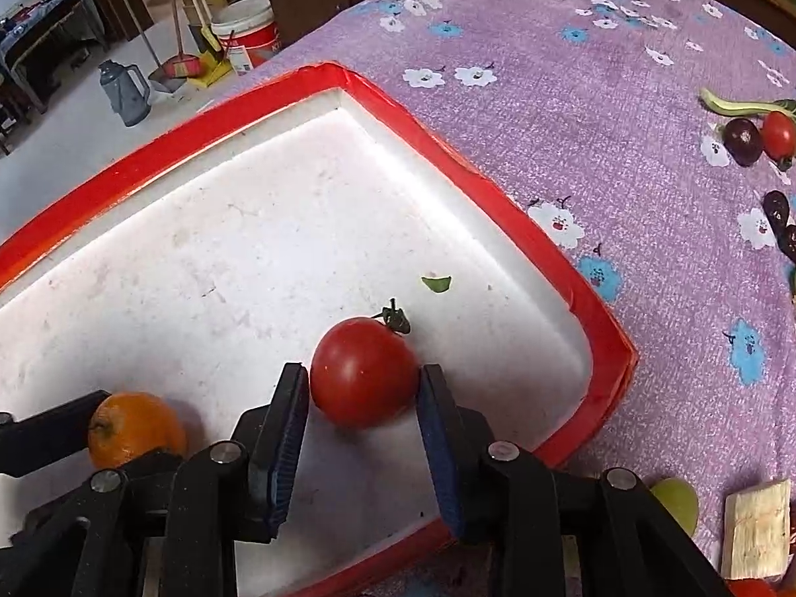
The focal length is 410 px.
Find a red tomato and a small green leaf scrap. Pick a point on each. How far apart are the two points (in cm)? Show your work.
Red tomato: at (363, 370), depth ~ 10.5 cm
Small green leaf scrap: at (437, 283), depth ~ 15.0 cm
Offset in the image plane ~ 3.5 cm
Depth offset = 15.0 - 10.5 = 4.5 cm
Distance = sqrt(offset in the image plane**2 + depth offset**2) = sqrt(3.5**2 + 4.5**2) = 5.7 cm
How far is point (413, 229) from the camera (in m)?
0.165
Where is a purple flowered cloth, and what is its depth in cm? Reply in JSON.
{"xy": [578, 93], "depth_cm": 20.1}
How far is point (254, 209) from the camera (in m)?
0.182
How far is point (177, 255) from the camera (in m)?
0.175
